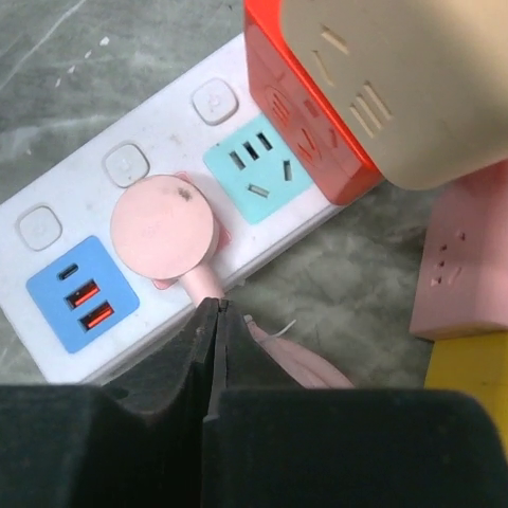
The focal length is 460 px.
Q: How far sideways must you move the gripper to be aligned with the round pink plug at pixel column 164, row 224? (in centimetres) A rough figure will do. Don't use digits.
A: left two centimetres
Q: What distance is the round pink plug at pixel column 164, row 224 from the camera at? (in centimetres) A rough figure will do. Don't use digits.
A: sixteen centimetres
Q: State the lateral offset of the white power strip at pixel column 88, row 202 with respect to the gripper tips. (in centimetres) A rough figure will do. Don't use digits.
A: left five centimetres
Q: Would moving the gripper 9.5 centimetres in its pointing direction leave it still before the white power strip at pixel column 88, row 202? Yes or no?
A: no
